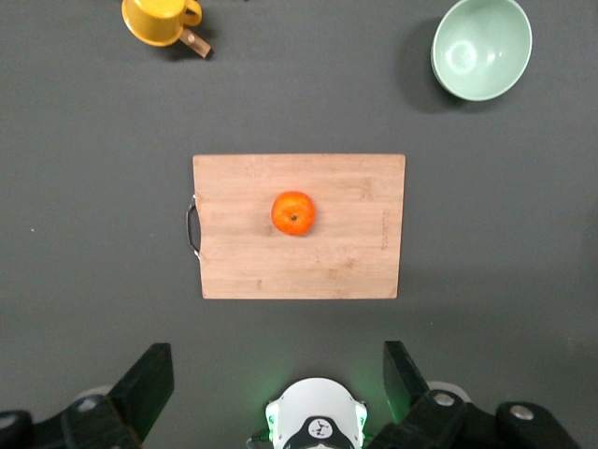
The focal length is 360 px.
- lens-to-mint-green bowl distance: 20.5 inches.
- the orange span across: 2.5 inches.
